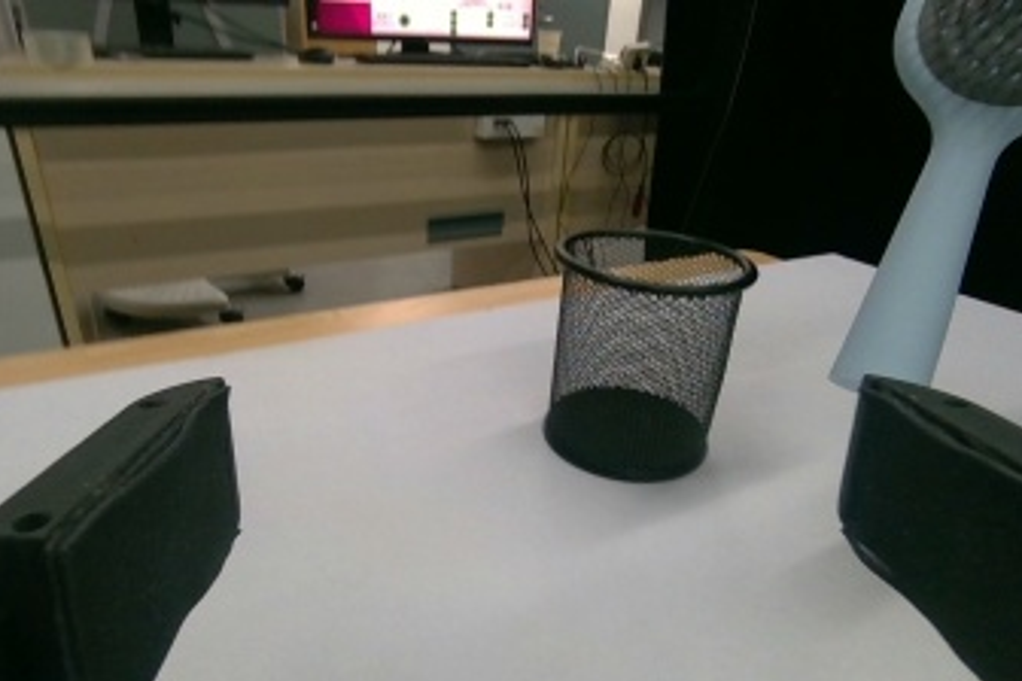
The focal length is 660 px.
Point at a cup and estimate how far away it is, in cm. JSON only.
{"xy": [652, 296], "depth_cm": 26.5}
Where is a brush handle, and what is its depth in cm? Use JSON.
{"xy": [892, 345], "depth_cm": 22.2}
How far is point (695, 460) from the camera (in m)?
0.315
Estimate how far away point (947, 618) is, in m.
0.077
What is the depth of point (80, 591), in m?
0.060
